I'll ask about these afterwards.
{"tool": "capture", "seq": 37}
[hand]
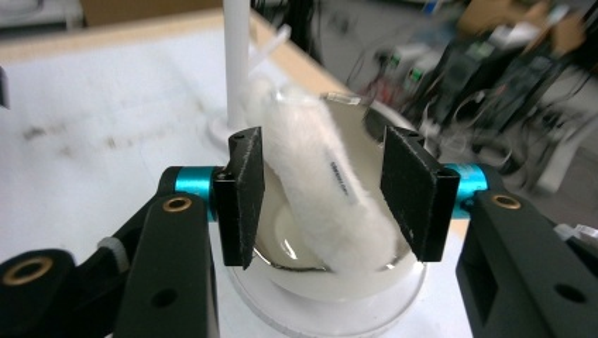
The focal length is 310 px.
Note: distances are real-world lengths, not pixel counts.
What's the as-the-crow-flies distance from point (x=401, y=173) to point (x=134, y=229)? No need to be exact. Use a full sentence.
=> The segment joining point (x=401, y=173) and point (x=134, y=229) has a length of 8 centimetres.
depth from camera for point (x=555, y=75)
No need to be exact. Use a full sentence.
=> Seen from the camera, point (x=555, y=75) lies at a depth of 125 centimetres.
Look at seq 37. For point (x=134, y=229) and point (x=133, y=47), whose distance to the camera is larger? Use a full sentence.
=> When point (x=134, y=229) and point (x=133, y=47) are compared by camera distance, the farther is point (x=133, y=47).
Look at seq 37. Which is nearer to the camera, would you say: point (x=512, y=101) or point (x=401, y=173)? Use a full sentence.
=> Of point (x=512, y=101) and point (x=401, y=173), the one in front from the camera's view is point (x=401, y=173).
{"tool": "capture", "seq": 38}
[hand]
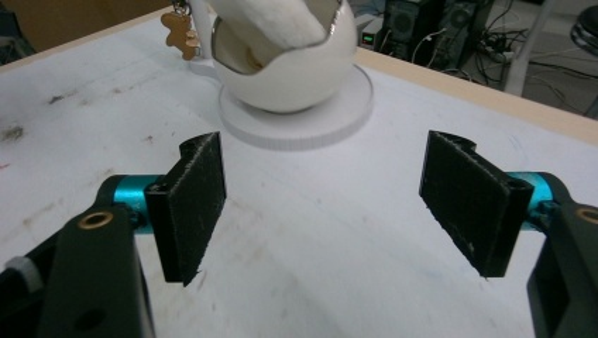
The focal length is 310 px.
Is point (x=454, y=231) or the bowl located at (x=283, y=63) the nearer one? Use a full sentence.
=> Between point (x=454, y=231) and the bowl located at (x=283, y=63), the one more in the foreground is point (x=454, y=231).
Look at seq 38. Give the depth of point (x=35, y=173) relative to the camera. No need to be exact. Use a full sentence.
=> The photo places point (x=35, y=173) at a depth of 28 centimetres.
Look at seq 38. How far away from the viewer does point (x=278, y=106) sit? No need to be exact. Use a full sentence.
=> Along the camera's viewing axis, point (x=278, y=106) is 28 centimetres out.
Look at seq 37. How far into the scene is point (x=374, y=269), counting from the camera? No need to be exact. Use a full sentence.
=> The distance from the camera to point (x=374, y=269) is 15 centimetres.
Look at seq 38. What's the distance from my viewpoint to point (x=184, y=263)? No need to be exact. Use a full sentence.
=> Looking through the camera, point (x=184, y=263) is about 8 centimetres away.
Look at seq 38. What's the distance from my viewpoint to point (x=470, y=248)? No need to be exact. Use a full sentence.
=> From the lens, point (x=470, y=248) is about 9 centimetres away.
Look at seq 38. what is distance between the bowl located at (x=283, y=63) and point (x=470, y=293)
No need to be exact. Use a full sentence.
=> The distance separating the bowl located at (x=283, y=63) and point (x=470, y=293) is roughly 20 centimetres.
